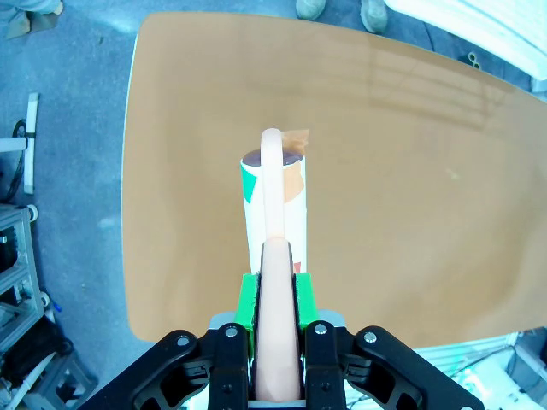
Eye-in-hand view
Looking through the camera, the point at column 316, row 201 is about 49.4 cm away.
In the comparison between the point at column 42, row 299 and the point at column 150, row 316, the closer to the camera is the point at column 150, row 316.
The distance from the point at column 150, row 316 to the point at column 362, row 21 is 138.9 cm.
